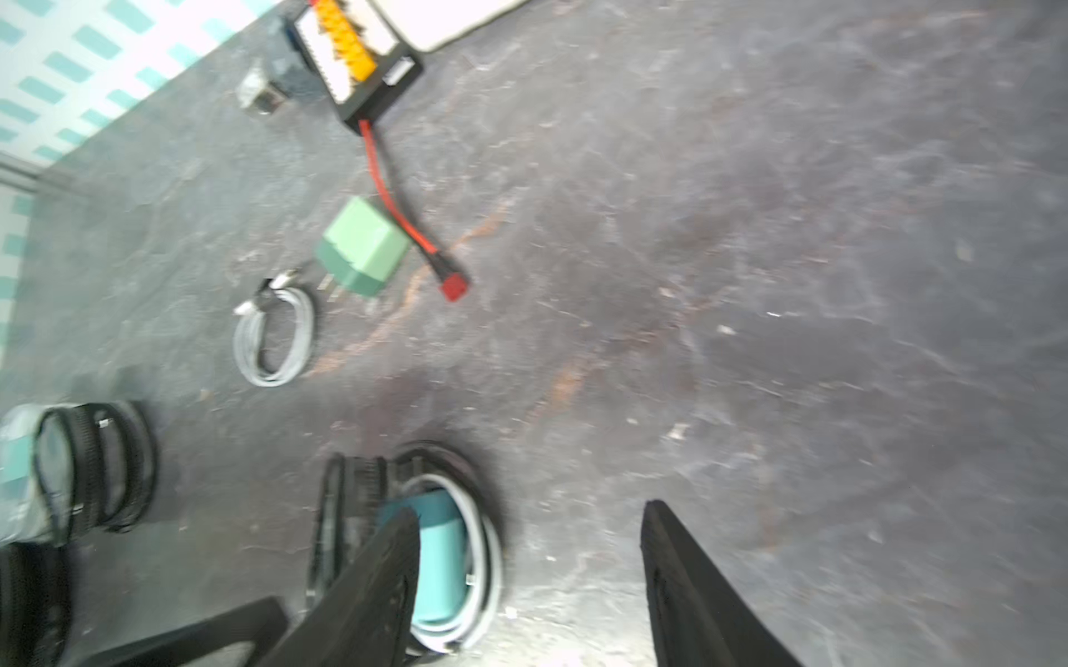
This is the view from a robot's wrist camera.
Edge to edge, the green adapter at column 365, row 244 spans 46 millimetres.
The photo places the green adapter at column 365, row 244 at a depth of 222 millimetres.
